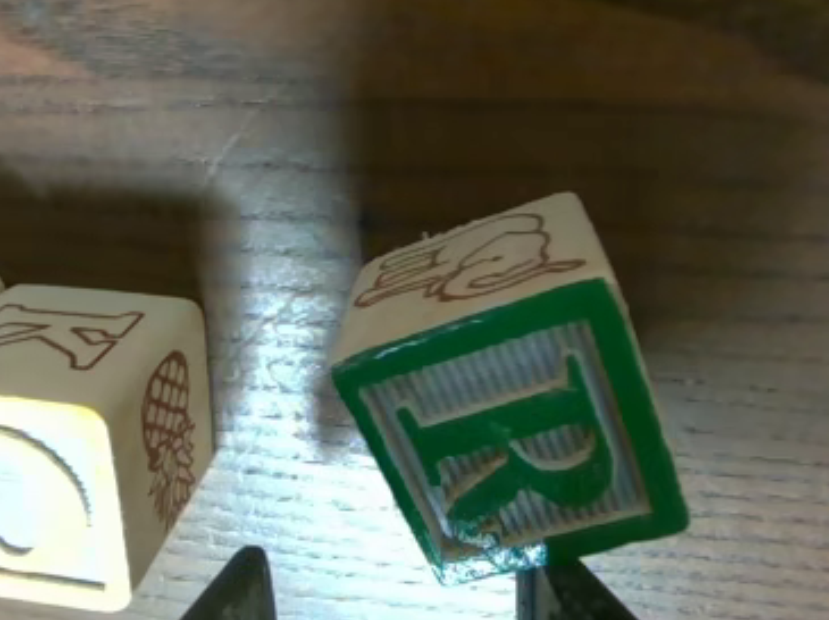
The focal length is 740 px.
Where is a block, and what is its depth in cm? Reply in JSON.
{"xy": [489, 375], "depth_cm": 6.9}
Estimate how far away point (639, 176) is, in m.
0.089
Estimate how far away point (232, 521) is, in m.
0.120
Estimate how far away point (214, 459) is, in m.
0.116
